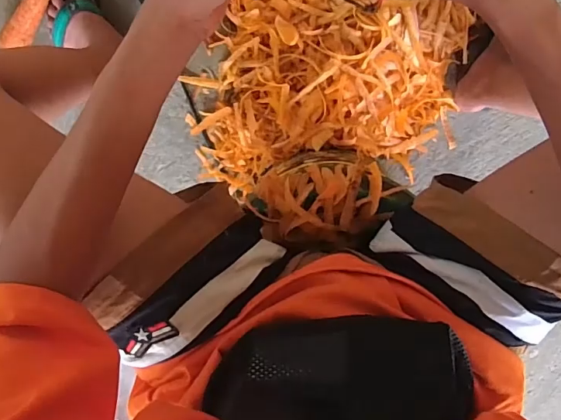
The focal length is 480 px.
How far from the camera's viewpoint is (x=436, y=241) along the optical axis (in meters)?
0.43

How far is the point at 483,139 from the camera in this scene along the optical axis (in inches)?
30.69

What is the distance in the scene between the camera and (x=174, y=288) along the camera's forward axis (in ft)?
1.32

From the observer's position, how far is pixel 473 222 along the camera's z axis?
410 millimetres

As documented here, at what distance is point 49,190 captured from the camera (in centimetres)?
29.7

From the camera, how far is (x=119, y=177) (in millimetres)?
322

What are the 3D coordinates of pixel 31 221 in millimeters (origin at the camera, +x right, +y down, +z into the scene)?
(-170, 13, 300)

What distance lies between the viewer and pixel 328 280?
0.40 meters

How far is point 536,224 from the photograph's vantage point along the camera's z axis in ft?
1.19

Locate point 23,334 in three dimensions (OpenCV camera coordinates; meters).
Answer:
(-0.166, 0.090, 0.278)

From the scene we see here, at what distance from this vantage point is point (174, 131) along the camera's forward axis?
80.7 cm

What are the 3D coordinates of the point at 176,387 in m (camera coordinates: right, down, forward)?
(-0.091, 0.165, 0.410)
